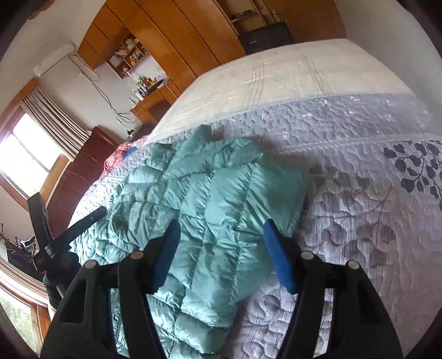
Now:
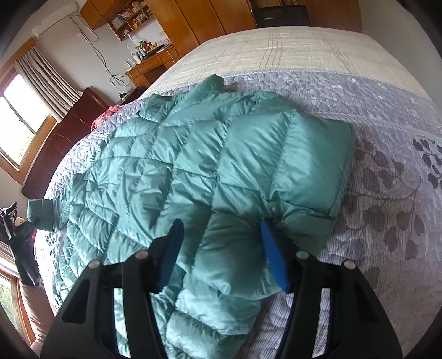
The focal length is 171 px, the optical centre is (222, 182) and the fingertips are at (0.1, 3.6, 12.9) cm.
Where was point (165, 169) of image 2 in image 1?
[173, 214]
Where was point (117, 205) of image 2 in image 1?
[139, 240]
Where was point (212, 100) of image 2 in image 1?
[201, 150]
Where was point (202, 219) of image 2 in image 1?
[196, 250]
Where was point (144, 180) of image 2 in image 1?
[159, 222]
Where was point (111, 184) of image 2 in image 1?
[132, 224]
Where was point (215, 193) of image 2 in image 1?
[205, 230]
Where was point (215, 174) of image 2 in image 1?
[204, 216]
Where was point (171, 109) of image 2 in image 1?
[171, 159]
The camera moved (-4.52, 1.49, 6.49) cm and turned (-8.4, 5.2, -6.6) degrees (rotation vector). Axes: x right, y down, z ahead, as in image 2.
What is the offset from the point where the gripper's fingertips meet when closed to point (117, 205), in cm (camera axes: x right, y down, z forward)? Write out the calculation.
In image 1: (139, 240)
Lens distortion: too large to triangulate
Depth ≈ 19.8 cm
Right of the camera ≈ -14.2 cm
Down from the camera ≈ 3.1 cm
From the fingertips = (right, down, depth) − fingertips = (-14.2, 3.1, 19.8) − (0.1, 3.6, 12.9) = (-14.3, -0.5, 6.9) cm
Between the fingers? no
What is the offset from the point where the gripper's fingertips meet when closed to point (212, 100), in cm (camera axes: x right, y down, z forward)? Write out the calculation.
In image 1: (201, 150)
Lens distortion: small
With the camera's turn undone = (201, 150) rotated by (8.4, -5.2, 6.6) degrees = (189, 119)
Disparity in x = 189 − 212 = -23 px
Pixels from centre = 189 − 222 = -33 px
Depth = (focal length × move right − pixels from centre × move ahead) / disparity = (171 × (-4.52) − (-33) × 6.49) / (-23) = (-772.92 − (-214.17)) / (-23) = -558.75 / (-23) = 24.3 cm
Right of the camera ≈ -1.5 cm
Down from the camera ≈ -12.8 cm
From the fingertips = (right, down, depth) − fingertips = (-1.5, -12.8, 24.3) − (0.1, 3.6, 12.9) = (-1.6, -16.4, 11.4) cm
Between the fingers? no
